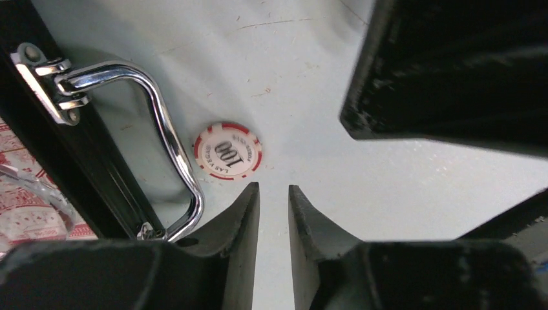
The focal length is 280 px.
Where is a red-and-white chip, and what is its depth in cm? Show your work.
Pixel: (227, 145)
Edge pixels: (203, 132), (254, 171)
Span in the image = √((254 - 203)² + (171 - 132)²) = 64 px
True span ≈ 4.0 cm
Distance = focal length · true span / span in the image = 280 · 4.0 / 64 = 17.5 cm
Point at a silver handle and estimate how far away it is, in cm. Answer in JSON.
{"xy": [75, 82], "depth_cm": 11.4}
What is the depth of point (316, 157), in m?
0.173
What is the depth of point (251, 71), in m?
0.142
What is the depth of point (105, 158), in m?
0.144
